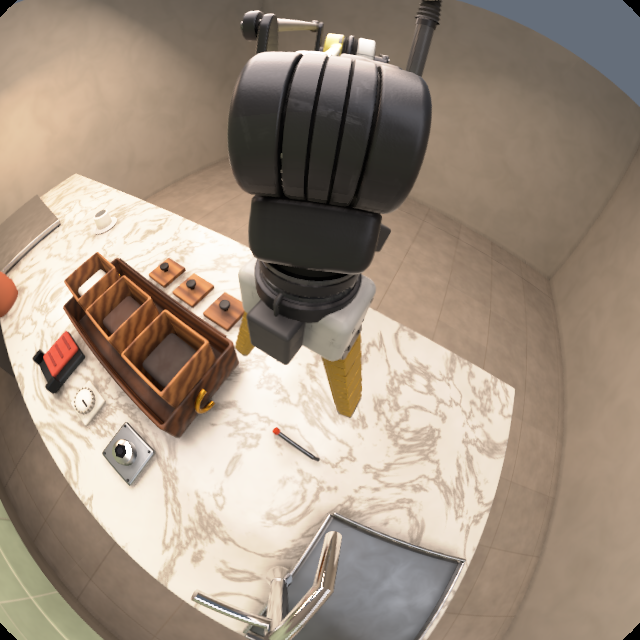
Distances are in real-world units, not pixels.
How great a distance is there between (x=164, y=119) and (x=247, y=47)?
177.7 centimetres

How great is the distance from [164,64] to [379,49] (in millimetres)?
2602

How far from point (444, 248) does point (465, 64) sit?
7.798ft

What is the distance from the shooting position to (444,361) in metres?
0.81

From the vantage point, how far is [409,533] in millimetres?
491

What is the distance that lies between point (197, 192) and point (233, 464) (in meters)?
3.35

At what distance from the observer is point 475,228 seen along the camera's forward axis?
3172 mm

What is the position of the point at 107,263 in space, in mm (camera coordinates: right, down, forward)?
(-664, -177, 632)

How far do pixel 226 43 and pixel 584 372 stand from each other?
5.78 metres

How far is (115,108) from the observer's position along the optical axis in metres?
1.59

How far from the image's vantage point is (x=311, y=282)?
13.4 cm

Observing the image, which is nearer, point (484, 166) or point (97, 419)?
point (97, 419)

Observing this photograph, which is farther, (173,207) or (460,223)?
(460,223)

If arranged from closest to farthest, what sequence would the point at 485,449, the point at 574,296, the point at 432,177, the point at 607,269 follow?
the point at 485,449 → the point at 607,269 → the point at 574,296 → the point at 432,177

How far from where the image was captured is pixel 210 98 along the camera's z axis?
8.479 feet

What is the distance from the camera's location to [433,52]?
1755 mm

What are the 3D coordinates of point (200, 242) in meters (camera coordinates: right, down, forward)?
(-0.496, -0.322, 0.995)

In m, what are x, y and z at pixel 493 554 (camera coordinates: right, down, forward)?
(1.170, 1.581, 1.006)

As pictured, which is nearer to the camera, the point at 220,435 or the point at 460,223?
the point at 220,435

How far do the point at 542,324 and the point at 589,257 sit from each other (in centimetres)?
116.3

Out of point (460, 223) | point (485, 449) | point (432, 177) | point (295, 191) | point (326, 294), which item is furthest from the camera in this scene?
point (460, 223)

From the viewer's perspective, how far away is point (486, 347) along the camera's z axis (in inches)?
79.28

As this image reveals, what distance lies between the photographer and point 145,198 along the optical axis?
2.73m
